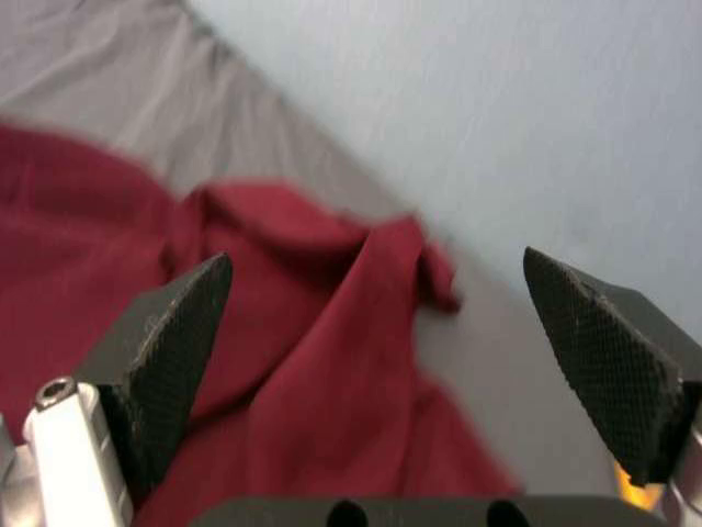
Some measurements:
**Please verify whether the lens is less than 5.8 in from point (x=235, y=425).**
No.

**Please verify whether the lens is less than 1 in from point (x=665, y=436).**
No.

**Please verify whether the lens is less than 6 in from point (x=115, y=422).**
Yes.

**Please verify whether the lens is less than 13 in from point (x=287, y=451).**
Yes.

